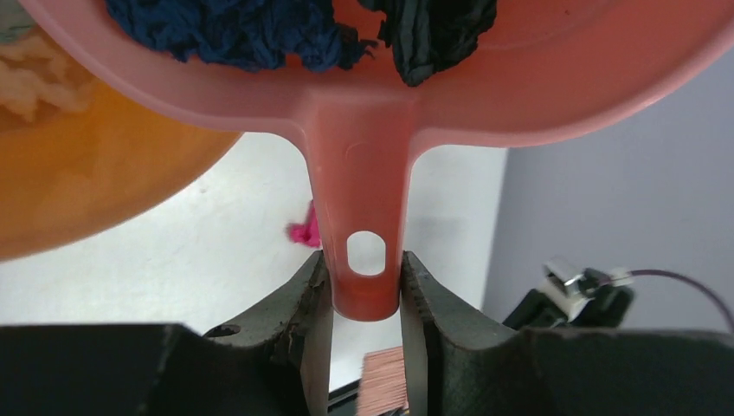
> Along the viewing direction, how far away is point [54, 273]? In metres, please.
0.311 m
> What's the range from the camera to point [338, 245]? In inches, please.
4.2 in
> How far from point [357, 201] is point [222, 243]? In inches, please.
14.3 in
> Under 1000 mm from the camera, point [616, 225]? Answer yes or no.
yes
